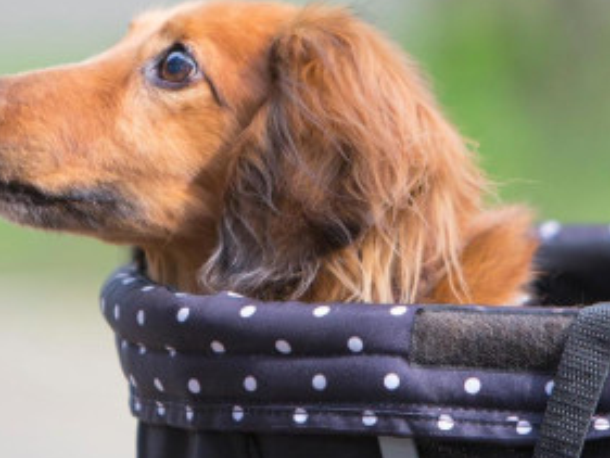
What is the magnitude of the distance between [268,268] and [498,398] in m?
1.32

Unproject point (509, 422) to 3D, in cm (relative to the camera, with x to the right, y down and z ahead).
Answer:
(22, 21, 354)

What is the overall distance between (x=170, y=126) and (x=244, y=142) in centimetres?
21

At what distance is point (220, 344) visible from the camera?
3729 mm

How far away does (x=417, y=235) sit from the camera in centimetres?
491

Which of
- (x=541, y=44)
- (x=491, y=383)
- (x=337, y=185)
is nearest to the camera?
(x=491, y=383)

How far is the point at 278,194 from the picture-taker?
4914 millimetres

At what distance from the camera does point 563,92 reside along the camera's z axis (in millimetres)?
14819

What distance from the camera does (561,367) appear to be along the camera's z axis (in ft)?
11.4

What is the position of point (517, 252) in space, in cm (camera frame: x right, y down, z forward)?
(34, 4, 527)

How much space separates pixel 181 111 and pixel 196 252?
0.23m

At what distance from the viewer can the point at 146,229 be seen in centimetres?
517

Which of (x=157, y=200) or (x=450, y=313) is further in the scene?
(x=157, y=200)

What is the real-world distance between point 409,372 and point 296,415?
0.15m

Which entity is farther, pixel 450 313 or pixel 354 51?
pixel 354 51

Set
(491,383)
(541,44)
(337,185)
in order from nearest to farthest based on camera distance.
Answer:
(491,383) → (337,185) → (541,44)

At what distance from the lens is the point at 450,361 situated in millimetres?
3603

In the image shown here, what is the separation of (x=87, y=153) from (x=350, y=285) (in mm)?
527

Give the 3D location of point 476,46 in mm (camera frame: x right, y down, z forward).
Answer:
(790, -840, 14973)

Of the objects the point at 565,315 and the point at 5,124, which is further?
the point at 5,124

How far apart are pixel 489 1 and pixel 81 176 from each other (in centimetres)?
1073

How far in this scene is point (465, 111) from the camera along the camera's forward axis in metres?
14.2

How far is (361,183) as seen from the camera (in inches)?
190
